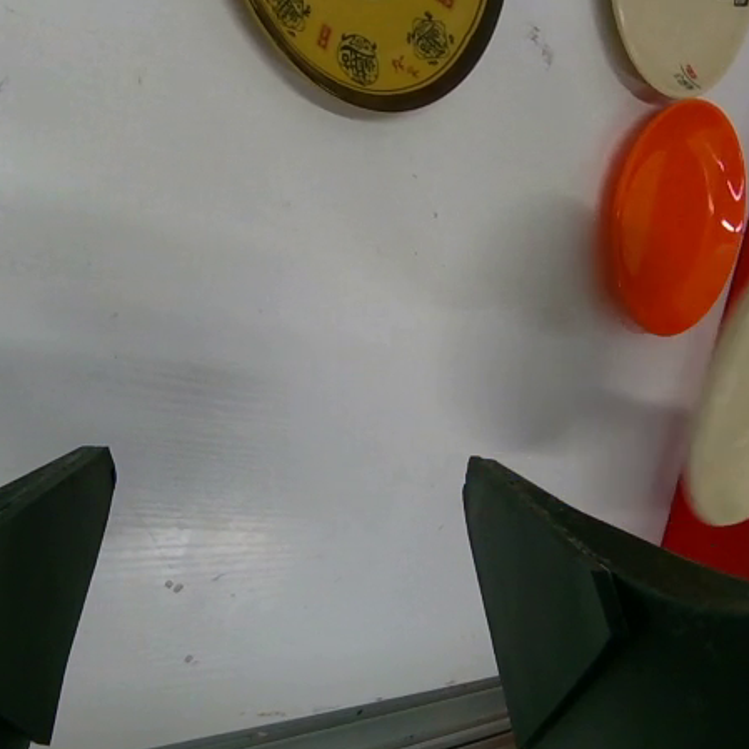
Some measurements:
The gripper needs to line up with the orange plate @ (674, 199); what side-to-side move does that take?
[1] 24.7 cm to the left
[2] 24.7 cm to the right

2

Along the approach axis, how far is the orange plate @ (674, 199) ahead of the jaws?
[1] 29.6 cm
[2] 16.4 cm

1

